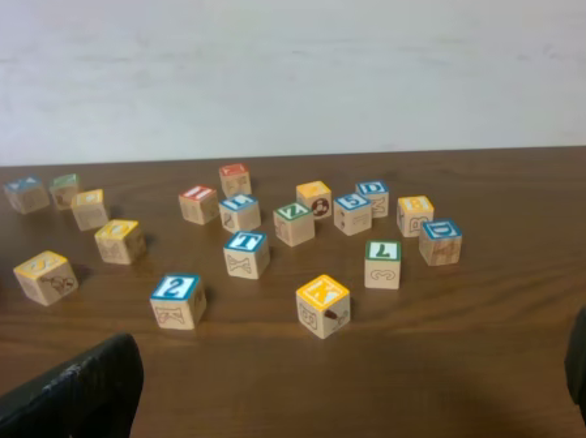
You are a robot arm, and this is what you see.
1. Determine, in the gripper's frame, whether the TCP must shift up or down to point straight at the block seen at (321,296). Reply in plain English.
In gripper coordinates, pointing straight at the block seen at (321,296) requires the gripper to move down.
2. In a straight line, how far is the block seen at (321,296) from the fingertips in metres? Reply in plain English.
Approximately 0.221 m.
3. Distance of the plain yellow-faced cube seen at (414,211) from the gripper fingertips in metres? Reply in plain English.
The gap is 0.333 m.
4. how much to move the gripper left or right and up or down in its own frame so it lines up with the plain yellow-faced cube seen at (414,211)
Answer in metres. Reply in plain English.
Move 0.060 m to the right and 0.097 m down.
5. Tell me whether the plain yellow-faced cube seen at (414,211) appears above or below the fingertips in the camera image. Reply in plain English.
In the camera image, the plain yellow-faced cube seen at (414,211) is above the fingertips.
